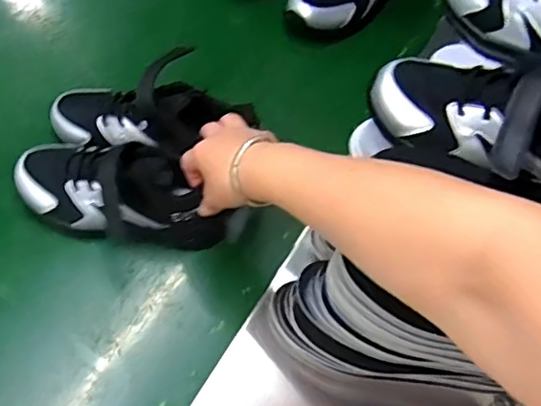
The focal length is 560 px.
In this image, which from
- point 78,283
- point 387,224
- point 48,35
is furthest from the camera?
point 48,35

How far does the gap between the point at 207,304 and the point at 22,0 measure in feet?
1.473

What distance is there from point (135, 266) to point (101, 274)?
0.037 metres

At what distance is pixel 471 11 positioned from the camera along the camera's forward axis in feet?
1.976

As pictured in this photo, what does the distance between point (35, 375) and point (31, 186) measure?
0.605 feet

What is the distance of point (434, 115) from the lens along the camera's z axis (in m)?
0.506

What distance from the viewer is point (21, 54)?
25.18 inches

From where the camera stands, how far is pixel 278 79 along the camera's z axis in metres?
0.765

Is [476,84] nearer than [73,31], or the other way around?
[476,84]

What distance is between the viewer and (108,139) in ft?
1.814

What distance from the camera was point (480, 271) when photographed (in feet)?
0.905

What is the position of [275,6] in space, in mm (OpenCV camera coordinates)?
(-1, -246, 748)

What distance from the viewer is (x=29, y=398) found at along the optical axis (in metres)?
0.464

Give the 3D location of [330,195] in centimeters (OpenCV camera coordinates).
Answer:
(3.3, -0.3, 35.5)

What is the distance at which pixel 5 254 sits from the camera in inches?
20.05

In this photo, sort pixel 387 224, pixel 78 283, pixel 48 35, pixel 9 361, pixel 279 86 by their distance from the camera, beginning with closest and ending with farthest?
1. pixel 387 224
2. pixel 9 361
3. pixel 78 283
4. pixel 48 35
5. pixel 279 86

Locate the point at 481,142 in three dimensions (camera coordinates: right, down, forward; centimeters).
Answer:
(15.9, -4.5, 49.7)

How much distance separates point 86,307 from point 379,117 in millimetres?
321

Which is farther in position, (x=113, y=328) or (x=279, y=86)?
(x=279, y=86)

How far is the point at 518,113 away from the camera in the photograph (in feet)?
1.502

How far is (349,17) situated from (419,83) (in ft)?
0.785

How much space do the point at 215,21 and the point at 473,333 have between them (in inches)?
22.54

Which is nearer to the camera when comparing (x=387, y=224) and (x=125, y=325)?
(x=387, y=224)
